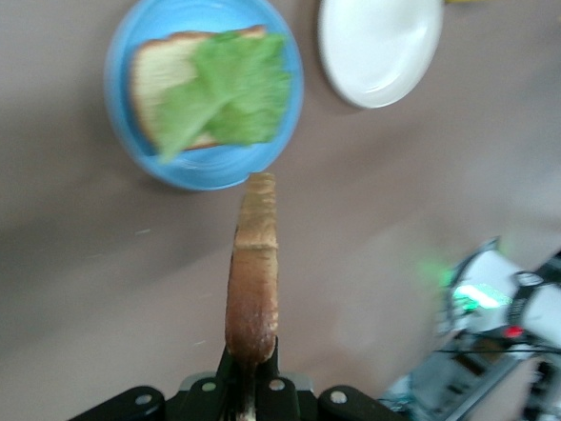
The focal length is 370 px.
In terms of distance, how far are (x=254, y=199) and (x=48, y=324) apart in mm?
342

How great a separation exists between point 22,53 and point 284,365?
1.812 feet

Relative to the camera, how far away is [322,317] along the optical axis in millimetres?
631

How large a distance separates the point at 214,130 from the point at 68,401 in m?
0.365

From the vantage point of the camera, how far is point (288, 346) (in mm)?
609

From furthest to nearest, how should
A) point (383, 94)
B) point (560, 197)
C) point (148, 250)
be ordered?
point (560, 197), point (383, 94), point (148, 250)

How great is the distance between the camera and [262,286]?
0.128 metres

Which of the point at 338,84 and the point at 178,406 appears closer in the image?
the point at 178,406

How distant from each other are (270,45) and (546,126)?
2.400 ft

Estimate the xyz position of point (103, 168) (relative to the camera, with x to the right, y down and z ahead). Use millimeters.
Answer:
(-175, -42, 361)

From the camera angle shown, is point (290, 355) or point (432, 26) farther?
point (290, 355)

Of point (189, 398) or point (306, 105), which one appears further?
point (306, 105)

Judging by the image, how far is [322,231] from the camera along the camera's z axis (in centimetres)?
55.6

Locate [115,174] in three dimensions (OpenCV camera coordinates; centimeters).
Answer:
(-16.6, -3.6, 36.9)

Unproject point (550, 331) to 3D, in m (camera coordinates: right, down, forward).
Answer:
(0.528, 0.238, 0.722)

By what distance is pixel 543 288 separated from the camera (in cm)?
75.6

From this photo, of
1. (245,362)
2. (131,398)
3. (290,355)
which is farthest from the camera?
(290,355)

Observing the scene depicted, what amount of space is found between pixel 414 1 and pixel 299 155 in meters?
0.250

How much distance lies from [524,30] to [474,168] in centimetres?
24.3

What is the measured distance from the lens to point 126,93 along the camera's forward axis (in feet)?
1.107

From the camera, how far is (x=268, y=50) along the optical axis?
37.0 cm

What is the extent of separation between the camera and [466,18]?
0.553 meters

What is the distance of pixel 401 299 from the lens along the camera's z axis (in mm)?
747
